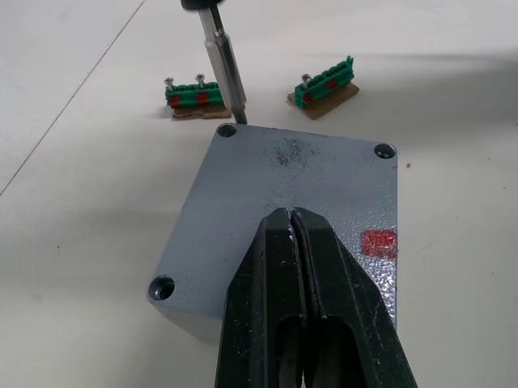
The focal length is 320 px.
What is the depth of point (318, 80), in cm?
21.2
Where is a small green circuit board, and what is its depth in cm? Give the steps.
Pixel: (338, 76)
Opposite edges: (294, 100), (352, 68)
Span in the image = √((352 - 294)² + (100 - 68)²) = 66 px
Physical span ≈ 4.5 cm
Depth = focal length · physical span / span in the image = 320 · 4.5 / 66 = 21.8 cm
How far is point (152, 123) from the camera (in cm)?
22.6
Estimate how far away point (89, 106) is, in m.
0.241
